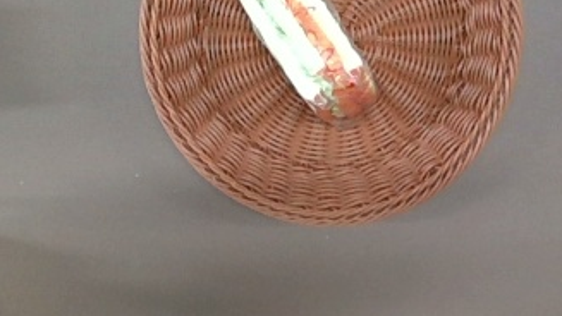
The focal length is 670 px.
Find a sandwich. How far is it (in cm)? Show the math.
Location: (301, 31)
Opposite edges: (271, 52), (331, 12)
Size in the image = √((331 − 271)² + (52 − 12)²) = 72 px
Physical size ≈ 5.0 cm
Distance from the camera = focal length × physical size ÷ size in the image = 670 × 5.0 ÷ 72 = 46.5 cm
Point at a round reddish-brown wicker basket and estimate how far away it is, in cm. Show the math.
Location: (447, 127)
Opposite edges: (140, 27), (521, 27)
Size in the image = 521 − 140 = 381 px
Physical size ≈ 29.1 cm
Distance from the camera = focal length × physical size ÷ size in the image = 670 × 29.1 ÷ 381 = 51.2 cm
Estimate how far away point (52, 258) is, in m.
0.615
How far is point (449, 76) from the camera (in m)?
0.558
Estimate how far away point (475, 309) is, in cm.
63.4
